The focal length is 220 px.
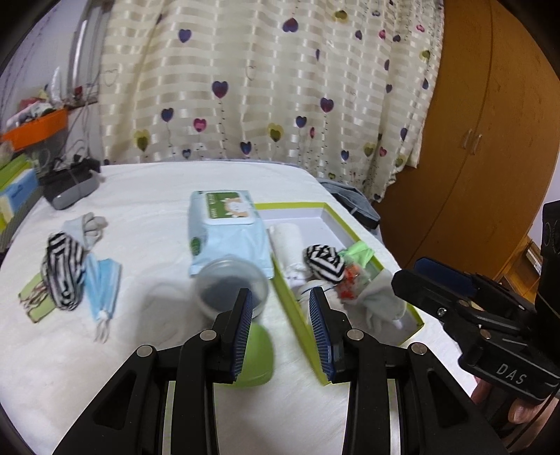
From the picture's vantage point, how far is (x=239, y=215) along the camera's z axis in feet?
0.831

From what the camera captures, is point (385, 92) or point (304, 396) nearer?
point (304, 396)

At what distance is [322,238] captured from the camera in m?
0.367

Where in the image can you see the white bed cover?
(157,216)

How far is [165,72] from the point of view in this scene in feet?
1.410

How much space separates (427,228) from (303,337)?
0.947 metres

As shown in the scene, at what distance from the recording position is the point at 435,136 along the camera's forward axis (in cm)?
72.1

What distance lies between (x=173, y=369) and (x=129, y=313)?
0.187 metres

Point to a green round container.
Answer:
(257, 356)

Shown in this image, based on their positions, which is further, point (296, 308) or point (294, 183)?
point (294, 183)

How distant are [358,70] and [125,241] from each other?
94.5 centimetres

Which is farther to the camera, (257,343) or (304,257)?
(304,257)

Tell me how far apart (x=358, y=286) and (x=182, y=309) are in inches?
8.27

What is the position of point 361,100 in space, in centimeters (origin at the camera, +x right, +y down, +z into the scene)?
(34.5, -57.5, 72.8)

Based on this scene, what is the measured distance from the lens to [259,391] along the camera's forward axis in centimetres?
16.6

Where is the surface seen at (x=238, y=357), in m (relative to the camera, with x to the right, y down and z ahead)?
(-0.016, 0.048, 0.075)

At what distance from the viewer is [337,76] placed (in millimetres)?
654

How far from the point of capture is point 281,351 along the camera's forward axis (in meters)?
0.204

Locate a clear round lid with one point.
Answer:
[231,286]

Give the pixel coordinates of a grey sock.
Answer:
(88, 223)

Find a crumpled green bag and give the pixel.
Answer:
(361, 253)

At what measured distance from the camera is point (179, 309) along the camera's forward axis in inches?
8.46

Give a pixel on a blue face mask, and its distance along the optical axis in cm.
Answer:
(102, 280), 18.5 cm
